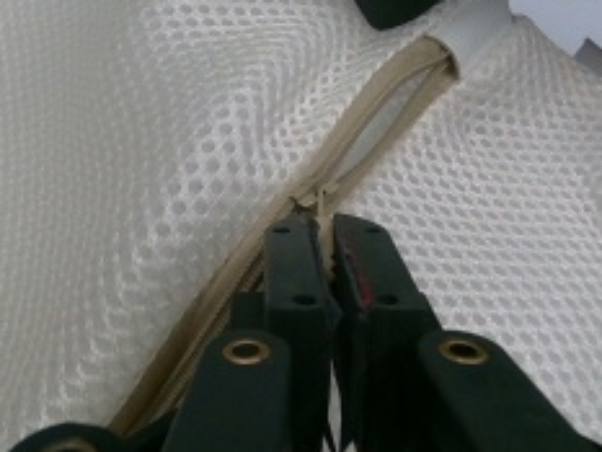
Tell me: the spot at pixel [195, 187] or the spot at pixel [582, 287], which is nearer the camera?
the spot at pixel [195, 187]

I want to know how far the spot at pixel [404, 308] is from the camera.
3.0 inches

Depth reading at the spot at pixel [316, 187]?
5.1 inches

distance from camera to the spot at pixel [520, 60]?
7.0 inches

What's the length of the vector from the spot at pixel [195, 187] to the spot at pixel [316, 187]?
1.2 inches

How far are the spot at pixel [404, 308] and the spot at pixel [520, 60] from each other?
5.1 inches

